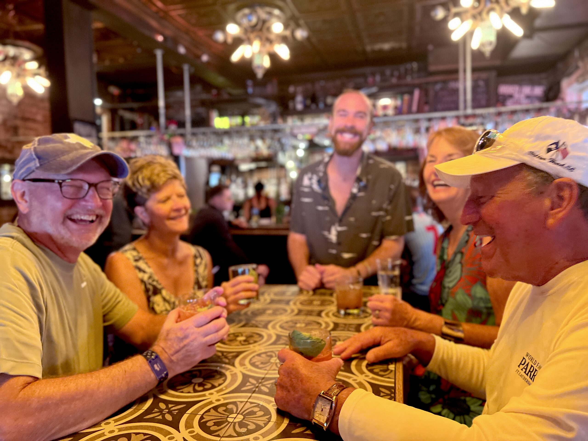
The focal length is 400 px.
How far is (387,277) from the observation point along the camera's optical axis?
1.98 meters

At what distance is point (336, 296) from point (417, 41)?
17.4ft

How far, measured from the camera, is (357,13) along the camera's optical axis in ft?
15.7

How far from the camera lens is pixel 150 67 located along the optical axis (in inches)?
266

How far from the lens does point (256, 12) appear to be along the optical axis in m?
4.27

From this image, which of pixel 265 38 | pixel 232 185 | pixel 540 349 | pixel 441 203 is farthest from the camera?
pixel 232 185

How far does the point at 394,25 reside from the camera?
521cm

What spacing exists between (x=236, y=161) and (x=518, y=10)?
241 inches

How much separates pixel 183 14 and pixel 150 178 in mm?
3714

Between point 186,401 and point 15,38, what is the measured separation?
6.04 m

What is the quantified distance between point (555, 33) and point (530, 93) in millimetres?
1391

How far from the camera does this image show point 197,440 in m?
0.92

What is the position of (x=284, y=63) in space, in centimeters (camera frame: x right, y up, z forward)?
(-17, 264, 675)

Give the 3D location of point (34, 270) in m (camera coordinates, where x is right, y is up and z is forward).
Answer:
(-0.74, -0.14, 1.15)

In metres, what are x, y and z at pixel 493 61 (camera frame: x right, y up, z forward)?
(3.01, 2.39, 6.04)

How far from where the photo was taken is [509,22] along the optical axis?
11.5 feet

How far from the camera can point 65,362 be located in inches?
49.2

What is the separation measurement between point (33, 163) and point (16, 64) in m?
5.26

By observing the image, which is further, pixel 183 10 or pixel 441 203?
pixel 183 10

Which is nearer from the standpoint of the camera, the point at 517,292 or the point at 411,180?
the point at 517,292

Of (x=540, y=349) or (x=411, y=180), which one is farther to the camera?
(x=411, y=180)

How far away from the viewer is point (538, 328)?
0.98 meters

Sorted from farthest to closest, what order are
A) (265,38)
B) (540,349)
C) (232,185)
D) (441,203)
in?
1. (232,185)
2. (265,38)
3. (441,203)
4. (540,349)
